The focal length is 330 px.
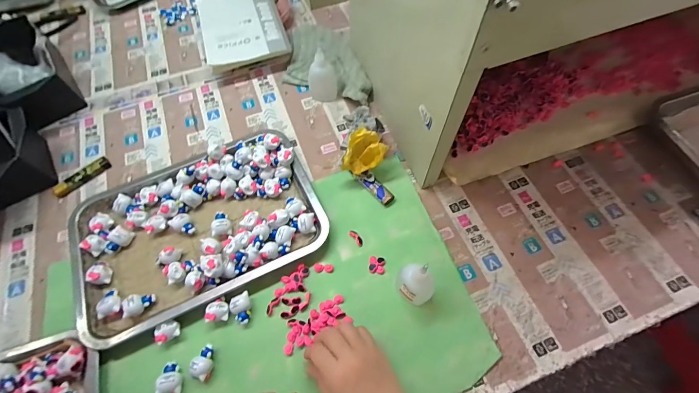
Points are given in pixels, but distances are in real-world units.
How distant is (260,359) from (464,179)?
35.0cm

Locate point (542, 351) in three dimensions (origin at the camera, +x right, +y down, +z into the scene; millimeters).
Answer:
(218, 175, 372)

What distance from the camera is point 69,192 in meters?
0.495

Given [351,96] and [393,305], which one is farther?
[351,96]

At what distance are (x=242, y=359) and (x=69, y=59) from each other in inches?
26.37

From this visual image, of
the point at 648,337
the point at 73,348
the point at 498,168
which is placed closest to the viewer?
the point at 73,348

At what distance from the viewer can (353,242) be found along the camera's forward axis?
17.17 inches

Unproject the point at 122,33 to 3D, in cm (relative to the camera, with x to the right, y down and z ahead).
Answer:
(-45.5, -32.7, 66.3)

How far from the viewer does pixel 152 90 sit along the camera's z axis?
1.918 ft

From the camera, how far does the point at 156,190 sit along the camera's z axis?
18.53 inches

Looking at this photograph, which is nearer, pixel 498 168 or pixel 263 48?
pixel 498 168

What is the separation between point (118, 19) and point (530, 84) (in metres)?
0.807

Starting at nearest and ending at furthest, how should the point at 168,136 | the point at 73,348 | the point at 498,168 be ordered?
1. the point at 73,348
2. the point at 498,168
3. the point at 168,136

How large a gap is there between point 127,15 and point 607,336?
38.63 inches

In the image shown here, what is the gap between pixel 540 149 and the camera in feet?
1.608

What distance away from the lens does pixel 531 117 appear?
1.665ft

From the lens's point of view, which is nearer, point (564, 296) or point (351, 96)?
point (564, 296)

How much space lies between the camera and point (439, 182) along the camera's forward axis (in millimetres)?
475

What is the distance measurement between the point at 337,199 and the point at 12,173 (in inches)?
17.44

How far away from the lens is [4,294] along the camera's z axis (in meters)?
0.428

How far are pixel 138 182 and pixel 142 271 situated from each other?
0.131 metres

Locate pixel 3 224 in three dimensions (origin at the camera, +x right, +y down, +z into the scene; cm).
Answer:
(-50.3, 4.1, 48.0)

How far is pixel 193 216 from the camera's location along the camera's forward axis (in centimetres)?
46.6
